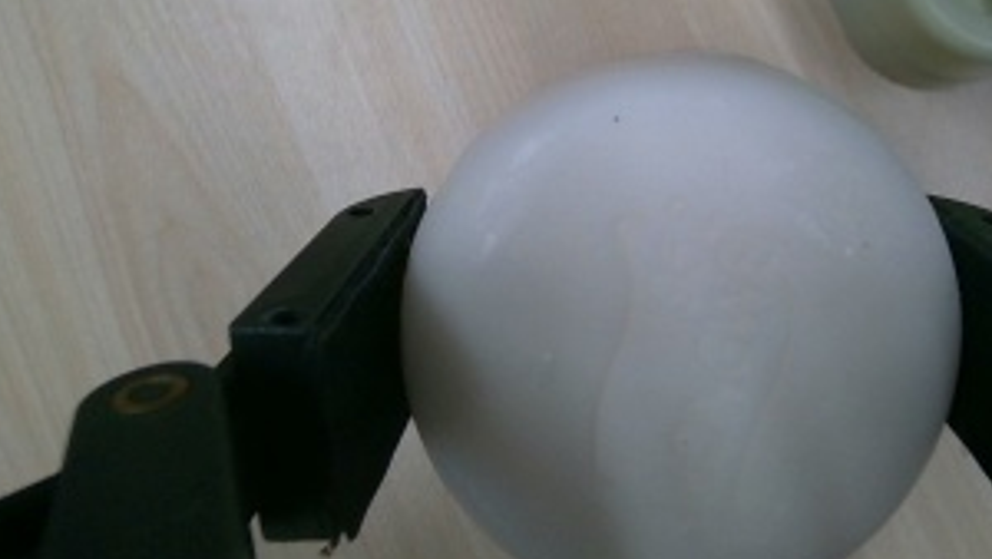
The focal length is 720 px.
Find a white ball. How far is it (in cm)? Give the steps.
Position in the image: (686, 305)
Endpoints: (405, 315), (957, 315)
Span in pixels = 957 − 405 = 552 px
Actual span ≈ 6.1 cm
Depth = focal length × actual span / span in pixels = 720 × 6.1 / 552 = 8.0 cm
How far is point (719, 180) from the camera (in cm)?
7.3
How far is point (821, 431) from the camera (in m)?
0.074
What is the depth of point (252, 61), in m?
0.166
